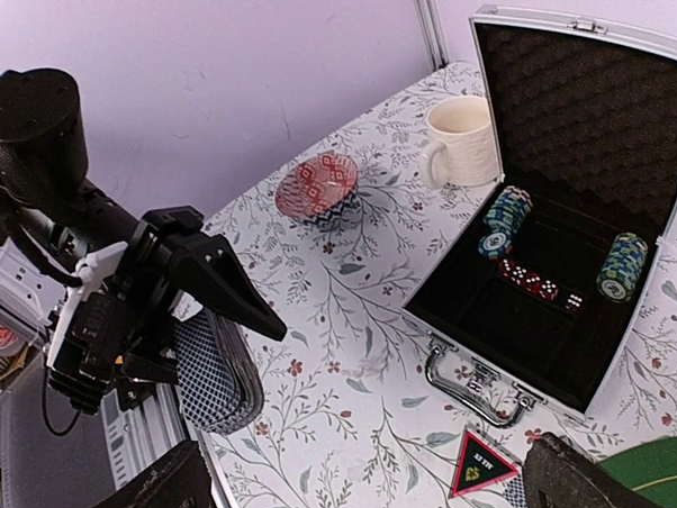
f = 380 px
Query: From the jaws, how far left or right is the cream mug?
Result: right: 0.117m
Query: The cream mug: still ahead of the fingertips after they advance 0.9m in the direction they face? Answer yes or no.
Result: no
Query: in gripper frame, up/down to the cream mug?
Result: up: 0.021m
